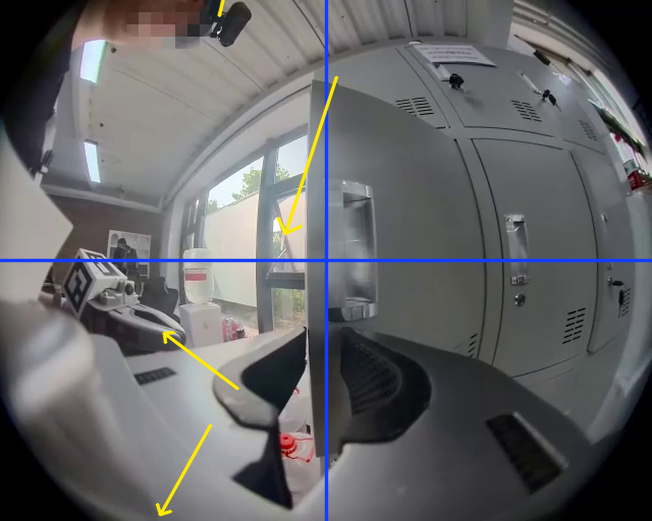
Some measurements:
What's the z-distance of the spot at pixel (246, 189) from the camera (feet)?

5.5

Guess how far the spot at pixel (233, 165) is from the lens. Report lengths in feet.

5.9

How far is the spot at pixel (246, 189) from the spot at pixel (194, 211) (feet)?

5.8

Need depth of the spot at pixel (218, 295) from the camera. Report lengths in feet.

6.1

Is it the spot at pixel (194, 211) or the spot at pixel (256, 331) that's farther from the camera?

spot at pixel (194, 211)

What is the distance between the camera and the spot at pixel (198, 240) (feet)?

7.1

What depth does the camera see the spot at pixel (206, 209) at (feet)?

7.1

